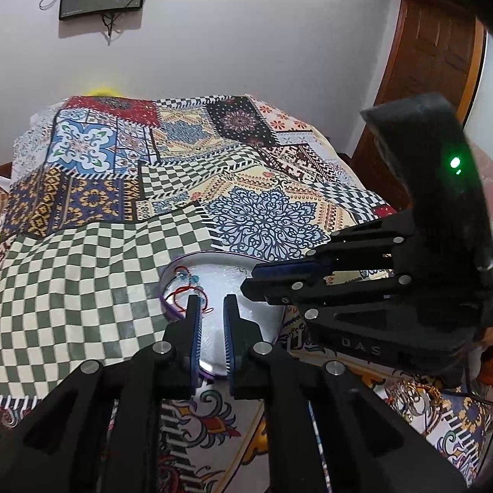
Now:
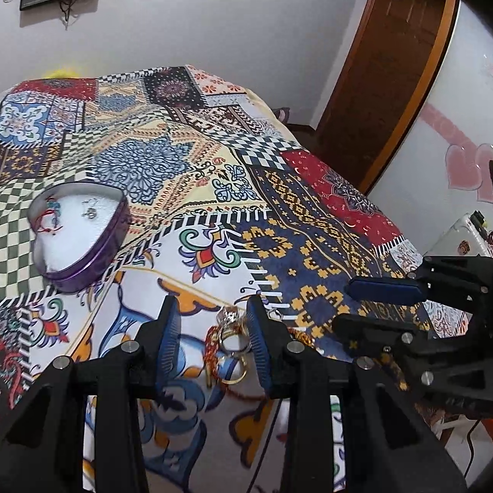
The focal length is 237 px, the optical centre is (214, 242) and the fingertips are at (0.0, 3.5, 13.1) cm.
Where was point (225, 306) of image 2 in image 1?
[389, 378]
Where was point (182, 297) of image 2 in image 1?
[364, 376]
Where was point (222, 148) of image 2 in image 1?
[343, 212]
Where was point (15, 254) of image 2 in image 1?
[130, 333]
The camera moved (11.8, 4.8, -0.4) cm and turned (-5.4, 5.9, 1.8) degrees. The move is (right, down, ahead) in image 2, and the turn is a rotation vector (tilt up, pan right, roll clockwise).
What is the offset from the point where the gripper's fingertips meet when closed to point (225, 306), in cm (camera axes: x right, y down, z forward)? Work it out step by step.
In image 1: (389, 378)
Lens distortion: too large to triangulate
Estimated depth ≈ 14.9 cm
Right of the camera = (x − centre x) × depth / focal length = (225 − 214) × 14.9 / 237 = 0.7 cm
Down from the camera = (y − centre y) × depth / focal length = (306 − 242) × 14.9 / 237 = 4.0 cm
From the fingertips = (right, down, depth) − fingertips = (0.7, 4.0, 14.9) − (0.0, 3.5, 13.1) = (0.7, 0.5, 1.8) cm
If I closed now, would that point be between the fingertips? no
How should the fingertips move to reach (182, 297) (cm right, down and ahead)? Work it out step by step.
In image 1: (364, 376)
Lens distortion: too large to triangulate
Estimated depth ≈ 14.8 cm
Right of the camera = (x − centre x) × depth / focal length = (182 − 214) × 14.8 / 237 = -2.0 cm
Down from the camera = (y − centre y) × depth / focal length = (297 − 242) × 14.8 / 237 = 3.4 cm
From the fingertips = (right, down, depth) − fingertips = (-2.0, 3.4, 14.8) − (0.0, 3.5, 13.1) = (-2.0, -0.1, 1.7) cm
If I closed now, would that point be between the fingertips? no
